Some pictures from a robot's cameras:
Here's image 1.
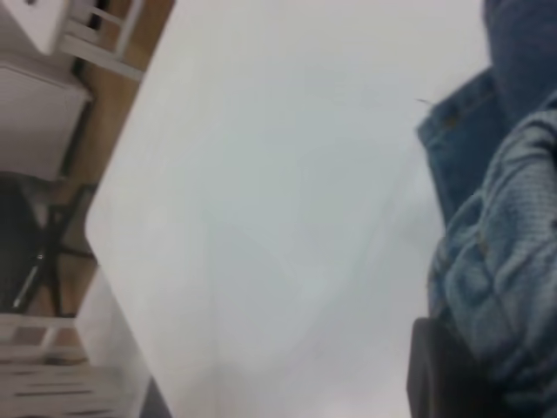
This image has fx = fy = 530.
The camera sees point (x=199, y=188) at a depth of 54 centimeters.
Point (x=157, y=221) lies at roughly 59 centimeters from the camera.
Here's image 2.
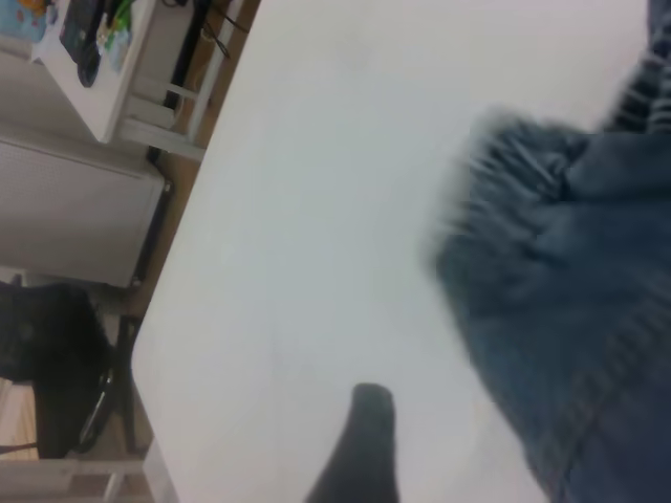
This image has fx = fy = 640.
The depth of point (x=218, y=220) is 55 centimeters.
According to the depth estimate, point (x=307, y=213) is 43 centimeters from the camera.
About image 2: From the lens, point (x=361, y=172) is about 39 centimeters away.
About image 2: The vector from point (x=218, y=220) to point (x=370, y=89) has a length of 21 centimeters.
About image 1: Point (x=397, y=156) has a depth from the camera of 36 centimeters.
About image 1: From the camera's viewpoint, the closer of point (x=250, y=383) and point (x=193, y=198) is point (x=250, y=383).
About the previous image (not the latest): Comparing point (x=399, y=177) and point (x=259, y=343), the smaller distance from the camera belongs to point (x=399, y=177).
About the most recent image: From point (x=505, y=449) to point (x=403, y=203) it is 14 centimeters.
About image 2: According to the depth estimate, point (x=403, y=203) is 35 centimeters from the camera.
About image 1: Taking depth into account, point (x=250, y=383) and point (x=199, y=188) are 20 centimeters apart.
